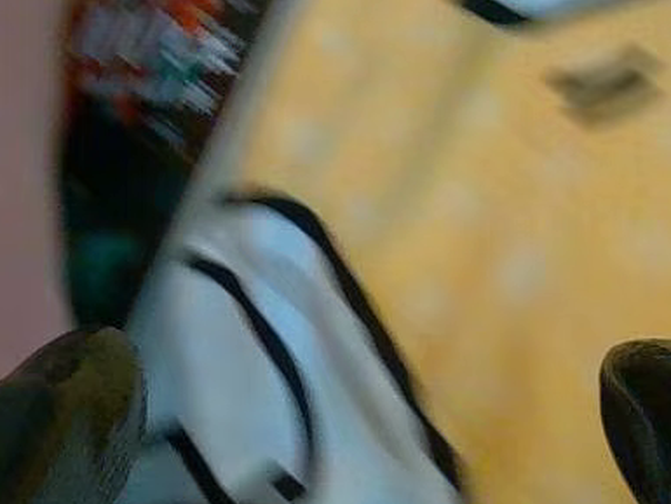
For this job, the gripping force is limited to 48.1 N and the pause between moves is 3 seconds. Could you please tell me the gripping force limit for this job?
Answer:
48.1 N
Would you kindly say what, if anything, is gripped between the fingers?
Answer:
Nothing appears to be gripped between the fingers.
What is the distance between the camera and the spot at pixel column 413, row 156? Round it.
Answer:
approx. 20 cm
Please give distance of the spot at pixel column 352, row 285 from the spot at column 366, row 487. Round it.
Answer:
approx. 5 cm
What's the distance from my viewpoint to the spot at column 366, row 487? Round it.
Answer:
approx. 17 cm
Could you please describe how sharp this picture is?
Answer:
Very blurry and out of focus.
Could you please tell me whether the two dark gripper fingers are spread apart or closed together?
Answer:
The two gripper fingers are spread apart.
